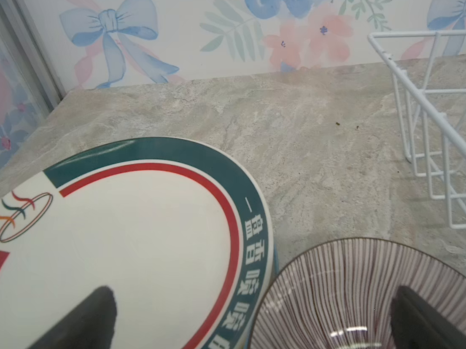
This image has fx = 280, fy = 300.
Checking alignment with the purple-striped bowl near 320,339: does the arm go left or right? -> Right
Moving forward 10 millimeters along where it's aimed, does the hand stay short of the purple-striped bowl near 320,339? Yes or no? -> Yes
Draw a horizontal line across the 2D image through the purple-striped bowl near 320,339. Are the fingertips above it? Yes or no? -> Yes
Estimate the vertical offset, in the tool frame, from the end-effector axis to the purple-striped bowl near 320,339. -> Down 68 millimeters
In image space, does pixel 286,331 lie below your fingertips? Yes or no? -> Yes
